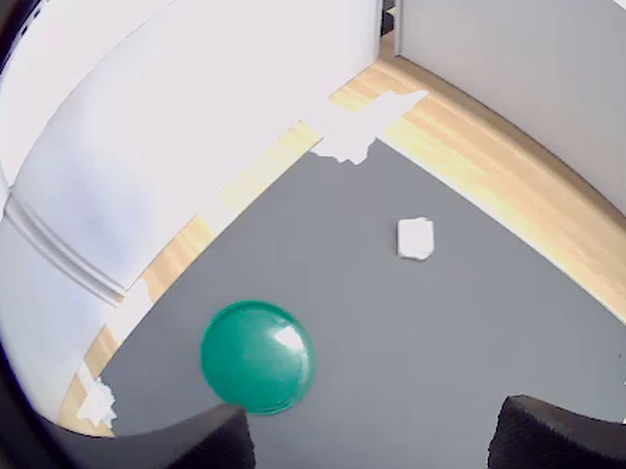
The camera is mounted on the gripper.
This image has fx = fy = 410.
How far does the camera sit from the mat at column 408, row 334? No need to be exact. 26 cm
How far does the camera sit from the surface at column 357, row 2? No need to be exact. 29 cm
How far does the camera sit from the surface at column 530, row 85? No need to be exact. 27 cm
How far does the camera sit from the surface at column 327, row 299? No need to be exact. 28 cm
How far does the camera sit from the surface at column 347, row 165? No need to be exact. 33 cm
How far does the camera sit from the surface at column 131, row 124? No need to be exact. 21 cm
